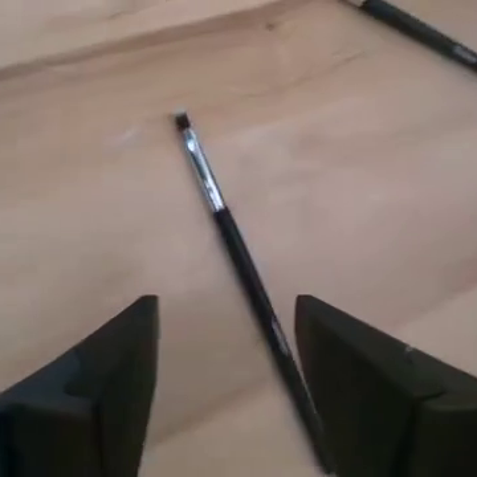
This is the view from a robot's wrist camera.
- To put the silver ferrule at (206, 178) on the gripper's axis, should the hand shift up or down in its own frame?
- Up.
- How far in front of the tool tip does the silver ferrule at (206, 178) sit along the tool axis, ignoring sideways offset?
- About 6.0 cm.
